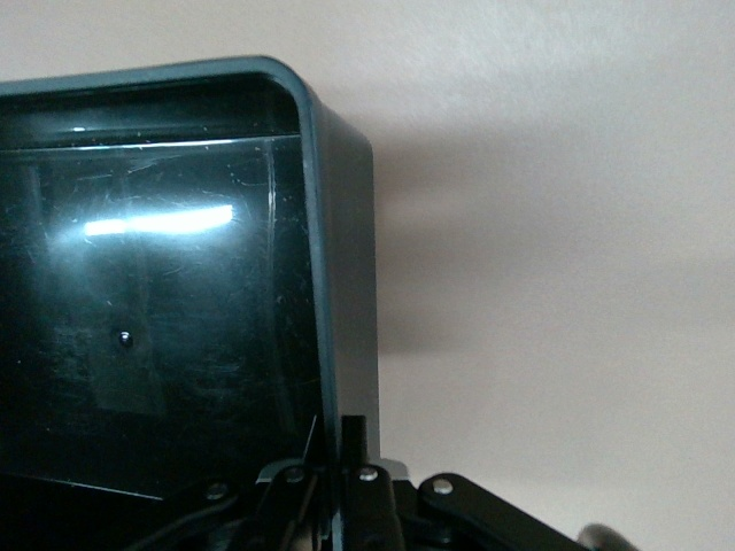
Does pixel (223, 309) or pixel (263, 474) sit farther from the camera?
Farther: pixel (223, 309)
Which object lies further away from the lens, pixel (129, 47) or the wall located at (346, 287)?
My answer is pixel (129, 47).
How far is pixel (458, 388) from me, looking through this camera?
About 28.5 cm from the camera.
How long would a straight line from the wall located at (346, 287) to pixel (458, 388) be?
They're about 17.1 cm apart.
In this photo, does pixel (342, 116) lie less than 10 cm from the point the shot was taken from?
nope
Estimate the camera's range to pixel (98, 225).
That's 25.4 cm.
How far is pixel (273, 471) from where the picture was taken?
Estimated at 12.4 cm.
